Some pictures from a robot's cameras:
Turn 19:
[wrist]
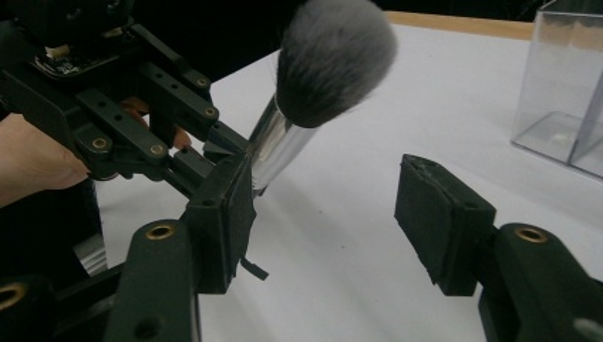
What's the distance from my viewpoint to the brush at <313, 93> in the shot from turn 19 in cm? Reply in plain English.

Looking through the camera, the brush at <313, 93> in the shot from turn 19 is about 8.6 cm away.

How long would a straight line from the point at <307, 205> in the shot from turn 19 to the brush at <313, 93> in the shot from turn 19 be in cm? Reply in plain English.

From the point at <307, 205> in the shot from turn 19 to the brush at <313, 93> in the shot from turn 19 it is 17.5 cm.

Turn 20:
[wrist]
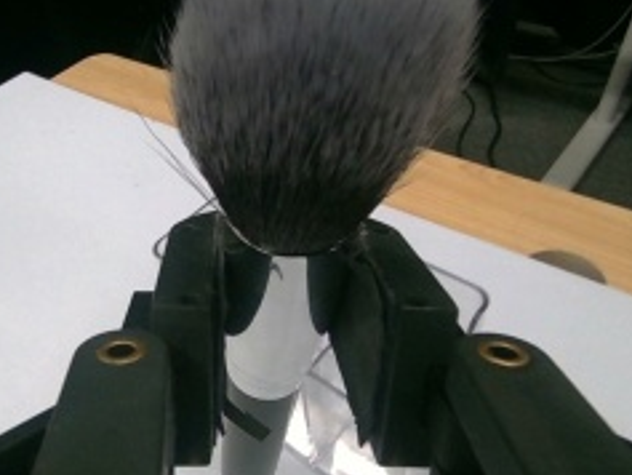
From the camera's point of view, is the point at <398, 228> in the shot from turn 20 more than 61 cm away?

No.

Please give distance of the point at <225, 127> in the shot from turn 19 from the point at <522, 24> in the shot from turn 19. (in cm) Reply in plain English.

The real-world distance between the point at <225, 127> in the shot from turn 19 and the point at <522, 24> in the shot from turn 19 is approximately 48.1 cm.

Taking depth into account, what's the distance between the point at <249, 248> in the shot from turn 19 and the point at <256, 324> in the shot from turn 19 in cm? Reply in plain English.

The point at <249, 248> in the shot from turn 19 and the point at <256, 324> in the shot from turn 19 sit about 5.9 cm from each other.

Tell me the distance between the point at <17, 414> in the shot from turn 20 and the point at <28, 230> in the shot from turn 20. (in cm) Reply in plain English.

Measured point to point, the point at <17, 414> in the shot from turn 20 and the point at <28, 230> in the shot from turn 20 are 16.0 cm apart.

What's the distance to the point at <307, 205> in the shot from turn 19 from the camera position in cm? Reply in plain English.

The camera is separated from the point at <307, 205> in the shot from turn 19 by 25.3 cm.

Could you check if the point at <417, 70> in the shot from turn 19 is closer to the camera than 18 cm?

No.

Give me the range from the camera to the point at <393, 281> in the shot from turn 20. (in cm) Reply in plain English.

The point at <393, 281> in the shot from turn 20 sits 8.4 cm from the camera.

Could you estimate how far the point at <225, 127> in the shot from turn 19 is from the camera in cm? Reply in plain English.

The camera sees the point at <225, 127> in the shot from turn 19 at a depth of 16.2 cm.

